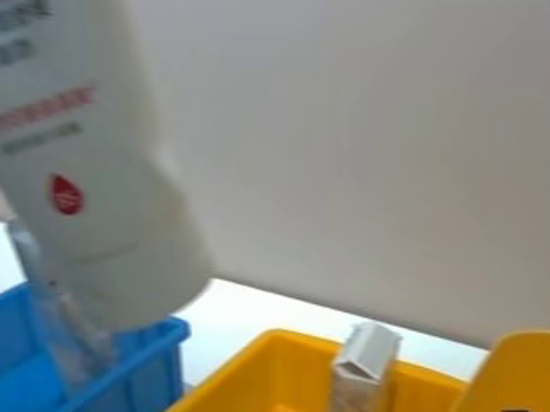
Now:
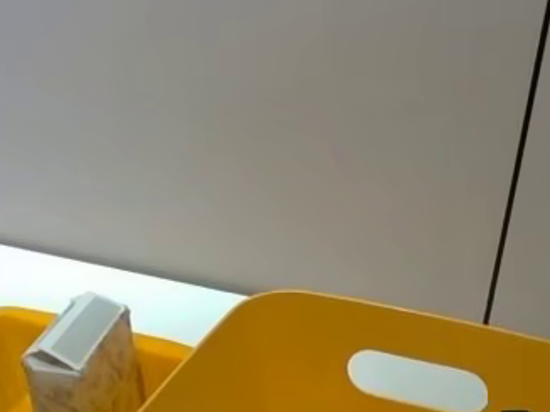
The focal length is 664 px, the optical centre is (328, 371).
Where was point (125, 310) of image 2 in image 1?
[398, 337]
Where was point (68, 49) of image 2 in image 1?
[334, 128]
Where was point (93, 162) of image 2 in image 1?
[333, 218]
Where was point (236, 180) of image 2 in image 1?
[460, 240]
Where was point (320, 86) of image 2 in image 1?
out of view
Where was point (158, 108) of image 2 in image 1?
[404, 178]
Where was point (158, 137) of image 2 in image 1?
[398, 201]
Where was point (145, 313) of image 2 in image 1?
hidden
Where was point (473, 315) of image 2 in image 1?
out of view
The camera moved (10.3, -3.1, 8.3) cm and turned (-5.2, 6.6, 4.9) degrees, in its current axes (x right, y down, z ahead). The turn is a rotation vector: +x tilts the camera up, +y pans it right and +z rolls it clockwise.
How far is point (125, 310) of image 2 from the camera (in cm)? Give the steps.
Same point in image 1: (398, 337)
Lens distortion: small
Corrected for the turn = (398, 337) rotated by (5.2, -6.6, -4.9) degrees = (316, 274)
Parallax in x = 316 - 125 = 191 px
Pixels from centre = 316 - 328 = -12 px
Depth = (focal length × move right - pixels from centre × move ahead) / parallax = (664 × 10.3 - (-12) × 8.3) / 191 = (6839.2 - (-99.6)) / 191 = 6938.8 / 191 = 36.3 cm
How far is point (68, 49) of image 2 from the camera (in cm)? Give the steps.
Same point in image 1: (334, 128)
Lens distortion: small
Corrected for the turn = (334, 128) rotated by (5.2, -6.6, -4.9) degrees = (232, 59)
Parallax in x = 232 - 68 = 164 px
Pixels from centre = 232 - 328 = -96 px
Depth = (focal length × move right - pixels from centre × move ahead) / parallax = (664 × 10.3 - (-96) × 8.3) / 164 = (6839.2 - (-796.8)) / 164 = 7636 / 164 = 46.6 cm
